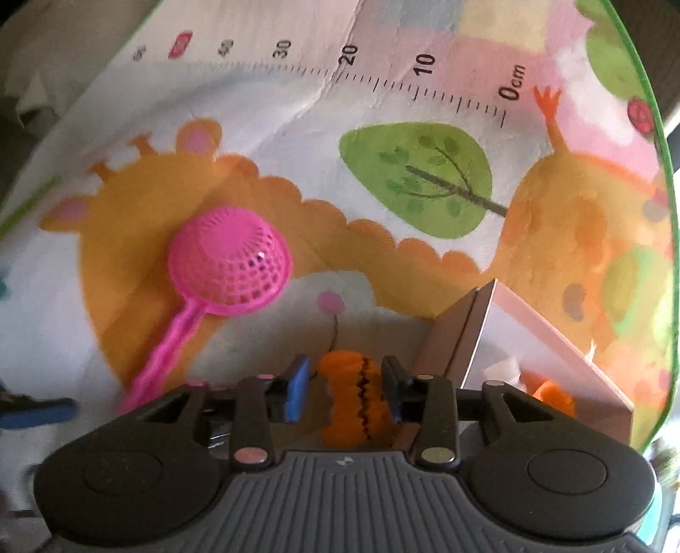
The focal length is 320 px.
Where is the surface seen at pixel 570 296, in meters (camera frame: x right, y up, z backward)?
(0.231, -0.010, -0.264)

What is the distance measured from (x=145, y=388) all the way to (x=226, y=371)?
0.167 ft

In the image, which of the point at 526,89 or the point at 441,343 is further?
the point at 526,89

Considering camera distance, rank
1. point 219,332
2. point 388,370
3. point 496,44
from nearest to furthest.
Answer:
point 388,370 < point 219,332 < point 496,44

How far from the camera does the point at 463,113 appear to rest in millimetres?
281

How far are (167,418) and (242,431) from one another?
0.029 metres

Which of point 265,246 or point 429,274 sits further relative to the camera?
point 429,274

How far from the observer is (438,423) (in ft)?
0.225

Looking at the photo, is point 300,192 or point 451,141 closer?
point 300,192

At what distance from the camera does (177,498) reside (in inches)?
1.56

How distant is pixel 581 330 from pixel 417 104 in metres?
0.299

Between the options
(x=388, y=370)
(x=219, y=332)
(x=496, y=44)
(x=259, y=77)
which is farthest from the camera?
(x=259, y=77)

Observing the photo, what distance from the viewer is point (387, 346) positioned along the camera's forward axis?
20.9 cm

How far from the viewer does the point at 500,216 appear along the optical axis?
0.285 m

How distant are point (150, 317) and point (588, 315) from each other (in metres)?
0.384

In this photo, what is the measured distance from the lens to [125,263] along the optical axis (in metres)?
0.173

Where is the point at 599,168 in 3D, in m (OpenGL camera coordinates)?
(0.255, 0.119, -0.224)

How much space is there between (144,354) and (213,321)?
0.049 m

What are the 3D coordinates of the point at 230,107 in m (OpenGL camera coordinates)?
(-0.115, 0.181, -0.268)

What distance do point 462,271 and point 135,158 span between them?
0.297m

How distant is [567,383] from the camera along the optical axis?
19.0 cm

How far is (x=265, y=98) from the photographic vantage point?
0.965 ft

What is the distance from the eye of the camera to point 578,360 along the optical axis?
17.1cm
